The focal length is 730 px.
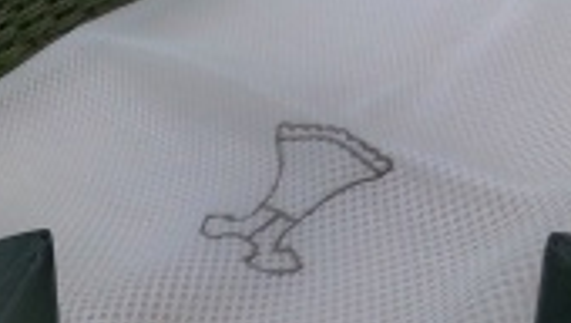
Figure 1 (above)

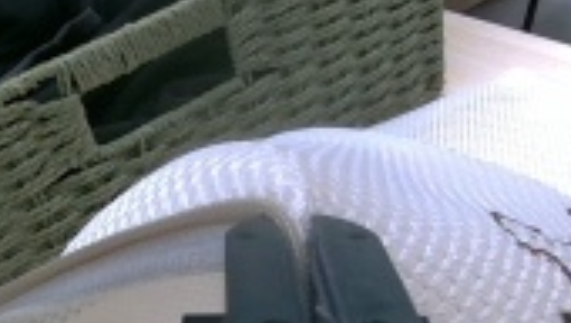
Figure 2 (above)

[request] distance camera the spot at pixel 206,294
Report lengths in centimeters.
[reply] 14.4 centimeters
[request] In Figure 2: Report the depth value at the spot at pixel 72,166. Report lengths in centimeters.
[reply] 31.5 centimeters
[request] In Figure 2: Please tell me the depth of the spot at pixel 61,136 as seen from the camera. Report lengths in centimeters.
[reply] 30.7 centimeters
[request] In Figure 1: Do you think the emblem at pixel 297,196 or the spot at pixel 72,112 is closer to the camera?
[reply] The emblem at pixel 297,196
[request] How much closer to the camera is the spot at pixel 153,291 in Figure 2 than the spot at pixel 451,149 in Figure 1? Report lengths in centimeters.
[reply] 14.9 centimeters
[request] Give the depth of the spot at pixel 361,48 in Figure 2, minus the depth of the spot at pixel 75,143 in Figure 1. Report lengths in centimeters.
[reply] 6.7 centimeters
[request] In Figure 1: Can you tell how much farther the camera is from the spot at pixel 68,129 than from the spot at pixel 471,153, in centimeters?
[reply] 5.0 centimeters
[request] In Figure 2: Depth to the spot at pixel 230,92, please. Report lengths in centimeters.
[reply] 35.8 centimeters
